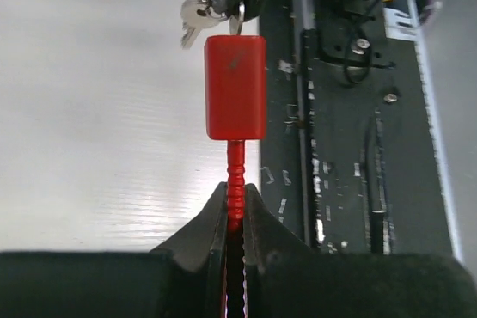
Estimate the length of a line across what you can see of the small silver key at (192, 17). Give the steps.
Real span: about 1.1 cm
Endpoints: (182, 4), (201, 29)
Apparent span = sqrt((201 - 182)^2 + (29 - 4)^2) = 31 px
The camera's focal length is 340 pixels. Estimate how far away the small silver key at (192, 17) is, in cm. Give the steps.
Depth = focal length * real span / apparent span = 340 * 1.1 / 31 = 12.1 cm
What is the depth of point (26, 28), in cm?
23.3
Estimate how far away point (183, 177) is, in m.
0.232
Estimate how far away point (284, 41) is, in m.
0.311
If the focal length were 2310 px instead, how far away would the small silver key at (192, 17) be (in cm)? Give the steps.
Depth = focal length * real span / apparent span = 2310 * 1.1 / 31 = 82.0 cm
